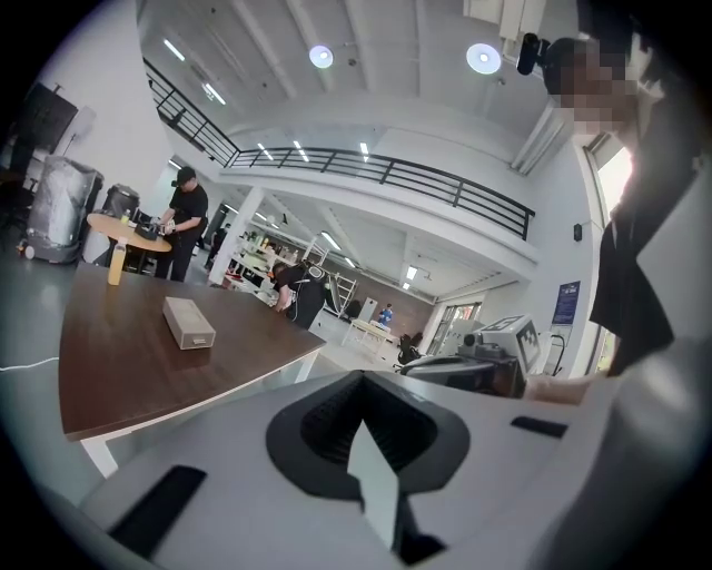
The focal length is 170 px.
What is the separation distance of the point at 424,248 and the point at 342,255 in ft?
9.80

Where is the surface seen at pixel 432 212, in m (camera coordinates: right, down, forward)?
(1.031, -1.051, 2.133)

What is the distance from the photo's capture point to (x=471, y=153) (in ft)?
8.11

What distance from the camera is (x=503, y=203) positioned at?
2.20 m

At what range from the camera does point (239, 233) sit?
305.7 cm

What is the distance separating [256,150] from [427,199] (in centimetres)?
504.3

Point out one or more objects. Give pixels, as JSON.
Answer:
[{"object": "person", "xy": [184, 217]}]

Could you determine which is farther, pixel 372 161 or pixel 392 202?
pixel 372 161

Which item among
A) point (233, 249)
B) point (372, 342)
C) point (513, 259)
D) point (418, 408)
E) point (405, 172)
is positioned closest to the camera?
point (418, 408)

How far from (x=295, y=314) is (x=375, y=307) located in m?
4.41

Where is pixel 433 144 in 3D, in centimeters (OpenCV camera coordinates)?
(152.3, -291.5, 265.2)

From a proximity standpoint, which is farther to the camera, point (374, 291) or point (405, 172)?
point (374, 291)

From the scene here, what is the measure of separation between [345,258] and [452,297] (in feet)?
12.44

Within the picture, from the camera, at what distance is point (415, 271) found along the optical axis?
3.87 metres

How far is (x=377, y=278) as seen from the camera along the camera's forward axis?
585.0 cm

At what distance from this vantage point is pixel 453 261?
3.28m

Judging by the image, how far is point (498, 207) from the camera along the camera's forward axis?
2213mm

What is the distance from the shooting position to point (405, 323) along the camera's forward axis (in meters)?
5.73
